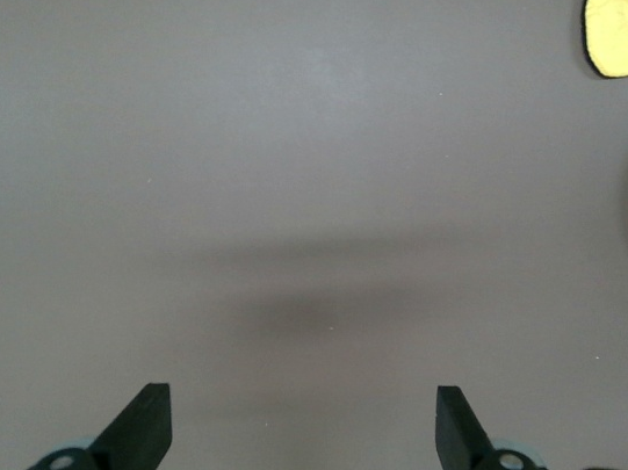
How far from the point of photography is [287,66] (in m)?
0.529

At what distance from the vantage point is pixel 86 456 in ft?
0.363

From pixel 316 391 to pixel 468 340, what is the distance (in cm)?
21.5

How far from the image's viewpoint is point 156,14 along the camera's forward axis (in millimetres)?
522

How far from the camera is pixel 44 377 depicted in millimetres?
619

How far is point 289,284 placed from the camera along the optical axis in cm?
58.1

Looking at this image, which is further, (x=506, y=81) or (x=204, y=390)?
(x=204, y=390)

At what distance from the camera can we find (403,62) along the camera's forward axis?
524mm

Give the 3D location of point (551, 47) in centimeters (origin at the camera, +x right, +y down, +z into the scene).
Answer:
(28.4, -22.4, 51.5)

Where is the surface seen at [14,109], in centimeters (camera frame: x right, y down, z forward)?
(-35.9, -15.1, 54.9)

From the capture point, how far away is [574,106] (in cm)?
52.8

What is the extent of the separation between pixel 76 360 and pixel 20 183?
0.239 m

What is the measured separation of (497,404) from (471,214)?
27.0 cm

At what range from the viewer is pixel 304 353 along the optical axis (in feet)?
1.968

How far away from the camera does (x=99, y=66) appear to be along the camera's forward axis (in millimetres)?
536

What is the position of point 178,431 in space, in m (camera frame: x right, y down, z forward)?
(-0.186, 0.269, 0.629)

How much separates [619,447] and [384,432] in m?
0.335

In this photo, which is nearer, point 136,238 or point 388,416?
point 136,238

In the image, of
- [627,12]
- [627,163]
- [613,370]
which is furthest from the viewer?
[613,370]

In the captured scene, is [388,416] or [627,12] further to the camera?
[388,416]

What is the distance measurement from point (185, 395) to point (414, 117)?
0.471 m

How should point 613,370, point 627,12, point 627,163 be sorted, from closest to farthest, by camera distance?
point 627,12 → point 627,163 → point 613,370

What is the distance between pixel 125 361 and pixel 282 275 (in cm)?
24.2
